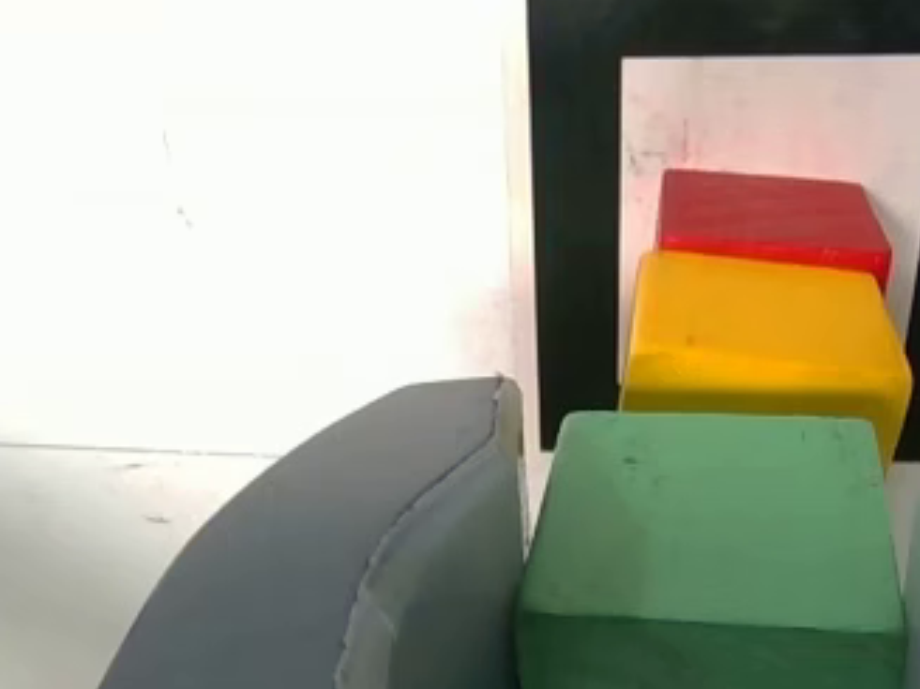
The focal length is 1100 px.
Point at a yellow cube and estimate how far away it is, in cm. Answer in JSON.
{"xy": [732, 336], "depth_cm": 16.3}
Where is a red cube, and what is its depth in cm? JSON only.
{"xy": [783, 220], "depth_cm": 19.7}
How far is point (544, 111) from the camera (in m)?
0.219
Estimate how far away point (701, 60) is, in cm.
21.0
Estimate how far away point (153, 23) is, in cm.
22.0
